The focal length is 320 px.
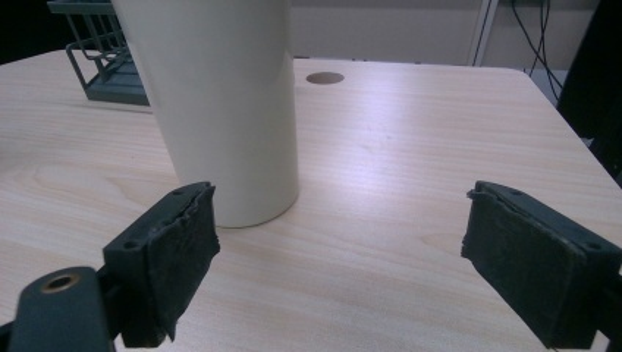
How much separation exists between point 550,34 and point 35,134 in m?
1.642

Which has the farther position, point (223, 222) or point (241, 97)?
point (223, 222)

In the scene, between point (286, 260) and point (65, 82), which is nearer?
point (286, 260)

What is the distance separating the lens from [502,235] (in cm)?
8.1

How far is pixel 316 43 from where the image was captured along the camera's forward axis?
5.263 feet

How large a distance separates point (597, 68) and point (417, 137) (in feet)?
4.002

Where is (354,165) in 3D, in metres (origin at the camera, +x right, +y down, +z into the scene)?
(0.034, -0.008, 0.248)

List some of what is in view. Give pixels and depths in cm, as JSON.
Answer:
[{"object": "white tumbler", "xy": [220, 103], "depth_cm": 14.6}]

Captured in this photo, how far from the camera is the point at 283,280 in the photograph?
0.533 ft

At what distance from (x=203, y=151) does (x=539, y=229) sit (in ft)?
0.465

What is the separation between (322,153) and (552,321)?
0.207 metres

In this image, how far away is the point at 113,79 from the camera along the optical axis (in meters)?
0.379

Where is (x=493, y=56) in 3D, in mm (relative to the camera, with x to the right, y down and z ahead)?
(800, -522, 1384)

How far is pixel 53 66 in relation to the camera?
51.0cm

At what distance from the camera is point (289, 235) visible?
189 mm

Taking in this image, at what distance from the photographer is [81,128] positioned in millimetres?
317

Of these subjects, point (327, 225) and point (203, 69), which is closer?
point (203, 69)

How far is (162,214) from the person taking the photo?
2.90 inches
